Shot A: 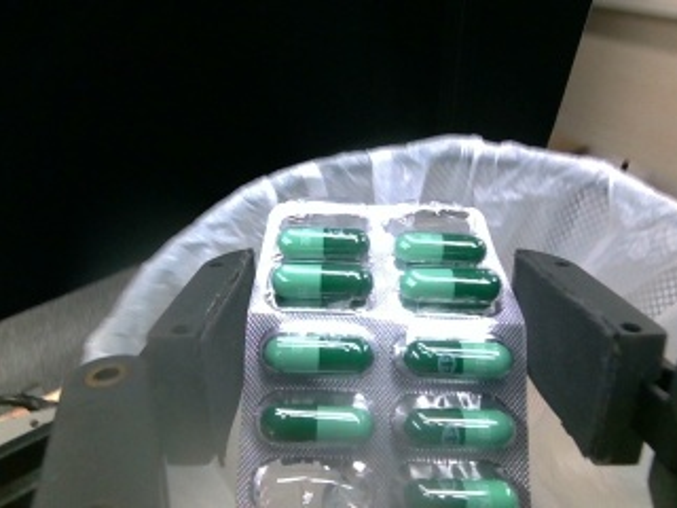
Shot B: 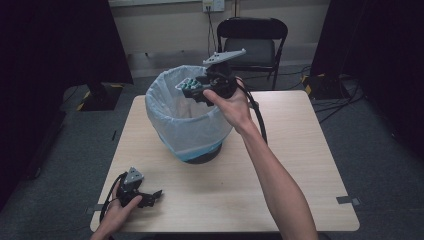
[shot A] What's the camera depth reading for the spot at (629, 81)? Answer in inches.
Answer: 49.5 inches
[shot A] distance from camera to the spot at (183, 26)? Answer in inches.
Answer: 35.8 inches
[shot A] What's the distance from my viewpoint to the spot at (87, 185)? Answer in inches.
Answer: 39.6 inches
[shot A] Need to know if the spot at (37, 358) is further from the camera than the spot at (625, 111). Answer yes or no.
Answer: No
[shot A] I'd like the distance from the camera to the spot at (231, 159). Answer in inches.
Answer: 44.7 inches
